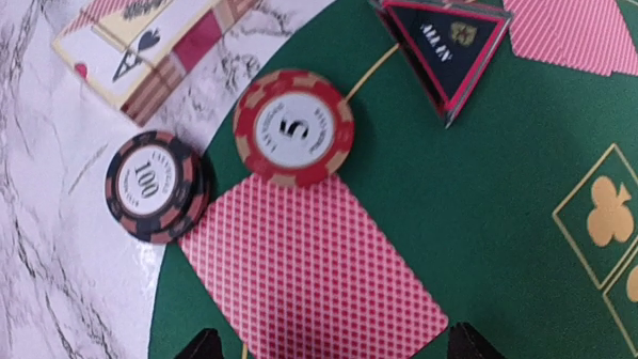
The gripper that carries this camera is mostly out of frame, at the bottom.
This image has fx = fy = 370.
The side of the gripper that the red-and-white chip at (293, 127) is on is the left.
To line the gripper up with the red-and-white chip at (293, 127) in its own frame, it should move 1.4 cm left and 4.4 cm up.
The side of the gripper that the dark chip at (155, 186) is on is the left.
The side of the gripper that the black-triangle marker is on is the right.
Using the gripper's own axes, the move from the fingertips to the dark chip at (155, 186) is 6.5 cm left, 2.6 cm up and 4.6 cm forward.
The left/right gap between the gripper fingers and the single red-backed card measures 0.7 cm left.
